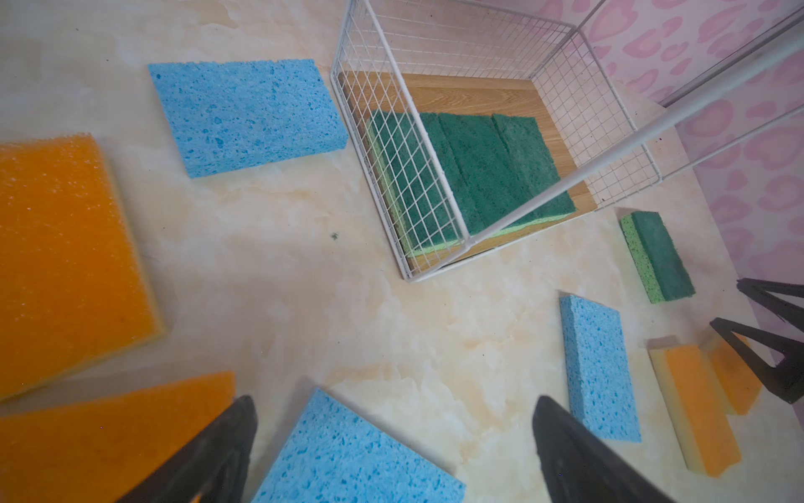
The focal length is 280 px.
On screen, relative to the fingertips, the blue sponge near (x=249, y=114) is higher.
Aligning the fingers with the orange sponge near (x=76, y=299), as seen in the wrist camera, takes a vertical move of 0.3 inches up.
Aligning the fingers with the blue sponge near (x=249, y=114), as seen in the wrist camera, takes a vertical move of 3.1 inches up.
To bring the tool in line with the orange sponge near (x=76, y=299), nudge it left.
